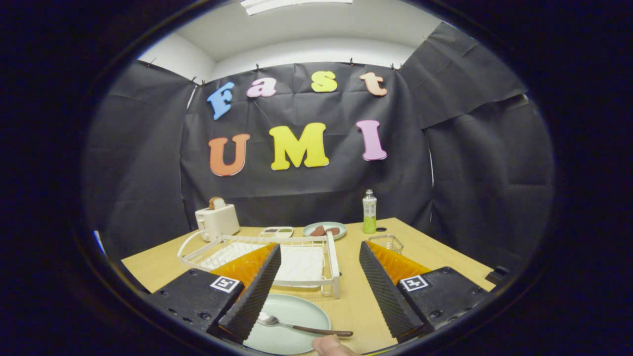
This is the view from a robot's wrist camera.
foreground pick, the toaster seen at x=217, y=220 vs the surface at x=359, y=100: The toaster seen at x=217, y=220
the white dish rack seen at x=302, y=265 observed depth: 40 centimetres
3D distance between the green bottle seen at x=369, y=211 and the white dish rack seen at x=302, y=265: 37 centimetres
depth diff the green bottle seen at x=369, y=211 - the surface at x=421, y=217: -27 centimetres
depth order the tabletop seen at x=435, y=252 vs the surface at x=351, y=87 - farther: The surface at x=351, y=87
